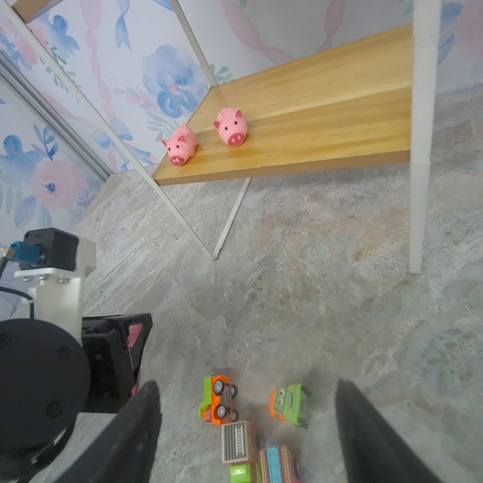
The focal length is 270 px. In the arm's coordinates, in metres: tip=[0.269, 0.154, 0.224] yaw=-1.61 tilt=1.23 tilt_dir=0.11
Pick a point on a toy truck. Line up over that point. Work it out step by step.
Toy truck: at (218, 413)
Spot straight below the gripper: (341, 458)
Gap right in the image ~ -0.111 m
Gap up in the image ~ 0.038 m
Image right, in the arm's axes = (cos(yaw), sin(yaw)) = (cos(-1.61), sin(-1.61)) = (-0.039, -0.999)
Image up, in the arm's axes = (-sin(yaw), cos(yaw)) = (0.999, -0.039)
Move = gap right * image right + gap up * image up = -0.111 * (-0.039, -0.999) + 0.038 * (0.999, -0.039) = (0.042, 0.109) m
Goal = tip + move = (0.269, 0.154) + (0.042, 0.109) = (0.311, 0.263) m
Distance to move = sqrt(0.042**2 + 0.109**2) = 0.117 m
Lined up before moving (within 0.02 m)? 0.117 >= 0.02, so no
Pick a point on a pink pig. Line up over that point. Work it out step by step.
Pink pig: at (229, 124)
Spot straight below the gripper: (341, 458)
Gap right in the image ~ -0.026 m
Gap up in the image ~ 0.246 m
Image right, in the arm's axes = (cos(yaw), sin(yaw)) = (cos(-1.61), sin(-1.61)) = (-0.039, -0.999)
Image up, in the arm's axes = (-sin(yaw), cos(yaw)) = (0.999, -0.039)
Move = gap right * image right + gap up * image up = -0.026 * (-0.039, -0.999) + 0.246 * (0.999, -0.039) = (0.247, 0.016) m
Goal = tip + move = (0.269, 0.154) + (0.247, 0.016) = (0.516, 0.170) m
Distance to move = sqrt(0.247**2 + 0.016**2) = 0.248 m
Lined up before moving (within 0.02 m)? 0.248 >= 0.02, so no
